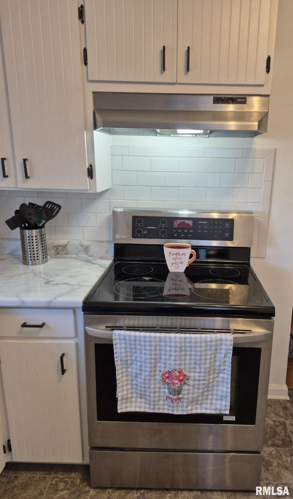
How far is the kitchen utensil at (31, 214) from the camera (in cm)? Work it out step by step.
Endpoints: (30, 203), (30, 229)
Actual size: about 13.2 cm
Size in pixels = 229 - 203 = 26 px
Focal length: about 330 px
Distance from the camera = focal length * actual size / size in pixels = 330 * 13.2 / 26 = 167.5 cm
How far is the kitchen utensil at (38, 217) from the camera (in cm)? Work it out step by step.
Endpoints: (31, 202), (41, 228)
Actual size: about 14.2 cm
Size in pixels = sqrt((41 - 31)^2 + (228 - 202)^2) = 28 px
Distance from the camera = focal length * actual size / size in pixels = 330 * 14.2 / 28 = 167.4 cm
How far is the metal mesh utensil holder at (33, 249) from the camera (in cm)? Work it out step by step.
Endpoints: (33, 229), (33, 265)
Actual size: about 19.4 cm
Size in pixels = 265 - 229 = 36 px
Distance from the camera = focal length * actual size / size in pixels = 330 * 19.4 / 36 = 177.8 cm
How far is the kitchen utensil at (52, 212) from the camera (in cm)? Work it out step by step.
Endpoints: (48, 200), (48, 221)
Actual size: about 11.1 cm
Size in pixels = 221 - 200 = 21 px
Distance from the camera = focal length * actual size / size in pixels = 330 * 11.1 / 21 = 174.4 cm
